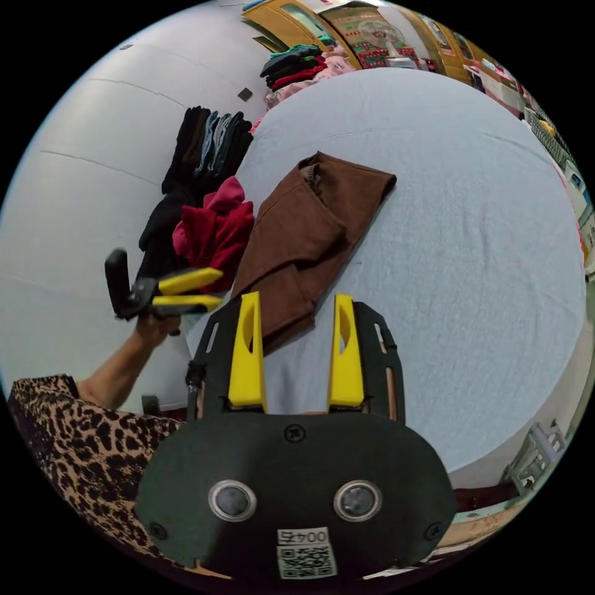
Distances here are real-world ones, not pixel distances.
The distance separating the spot at pixel column 307, row 263 and the spot at pixel column 328, row 305 is roughly 2.5in.
The estimated distance from the spot at pixel column 381, row 182 to the spot at pixel column 329, row 453 is 10.0in.
Of the two, the spot at pixel column 227, row 435 and the spot at pixel column 381, row 182, the farther is the spot at pixel column 381, row 182.
Looking through the camera, the spot at pixel column 323, row 260 is about 8.7in away.
In this image, the depth of the spot at pixel column 307, row 263 is roughly 9.1in.
From the spot at pixel column 351, row 215 to the spot at pixel column 323, row 260 it is 2.8in.
How much farther the spot at pixel column 328, row 305 is than the spot at pixel column 329, row 453 from the camera: 7.1in.
